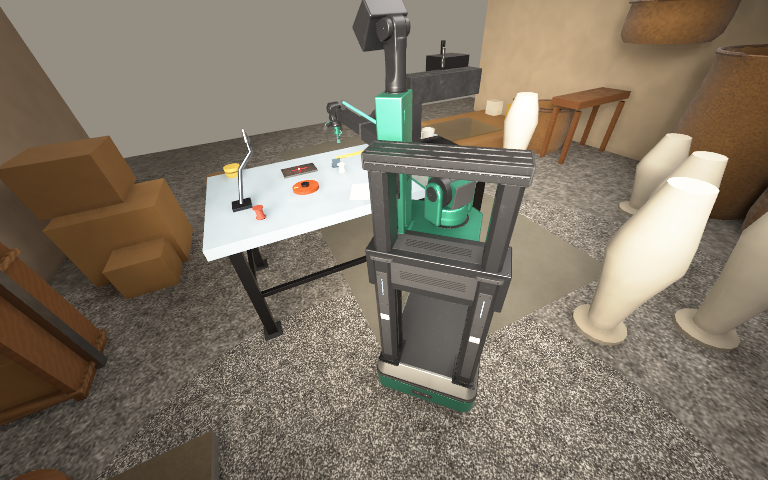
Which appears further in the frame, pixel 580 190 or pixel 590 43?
pixel 590 43

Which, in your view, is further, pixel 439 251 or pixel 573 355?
pixel 573 355

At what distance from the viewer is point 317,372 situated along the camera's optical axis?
159.7cm

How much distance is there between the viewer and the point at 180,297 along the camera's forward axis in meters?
2.104

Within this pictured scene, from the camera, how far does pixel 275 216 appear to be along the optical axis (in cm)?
145.8

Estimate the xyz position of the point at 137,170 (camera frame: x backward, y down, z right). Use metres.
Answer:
(-4.137, -1.016, -3.603)

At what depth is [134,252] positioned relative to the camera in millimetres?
2106

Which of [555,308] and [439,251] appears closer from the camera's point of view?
[439,251]

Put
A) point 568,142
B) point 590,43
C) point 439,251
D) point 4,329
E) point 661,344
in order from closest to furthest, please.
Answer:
point 439,251
point 4,329
point 661,344
point 568,142
point 590,43

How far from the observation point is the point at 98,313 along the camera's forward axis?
2.021 m

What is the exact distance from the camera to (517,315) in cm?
182.6

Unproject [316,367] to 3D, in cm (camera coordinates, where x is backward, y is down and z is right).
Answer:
(-162.1, 73.0, -38.6)

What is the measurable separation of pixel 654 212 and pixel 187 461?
2.294m

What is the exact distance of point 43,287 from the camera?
1.507 meters

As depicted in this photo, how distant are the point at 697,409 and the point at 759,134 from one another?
216.2 centimetres

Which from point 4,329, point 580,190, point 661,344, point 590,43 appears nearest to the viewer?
point 4,329

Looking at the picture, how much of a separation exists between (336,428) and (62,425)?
1.413 metres

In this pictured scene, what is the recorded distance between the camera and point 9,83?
257.5cm

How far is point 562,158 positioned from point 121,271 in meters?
4.527

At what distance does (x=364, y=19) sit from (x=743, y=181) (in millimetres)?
3312

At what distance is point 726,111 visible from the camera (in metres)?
2.178

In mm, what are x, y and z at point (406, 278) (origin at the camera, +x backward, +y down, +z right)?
(-983, 134, 78)

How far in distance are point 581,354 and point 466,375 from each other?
34.09 inches
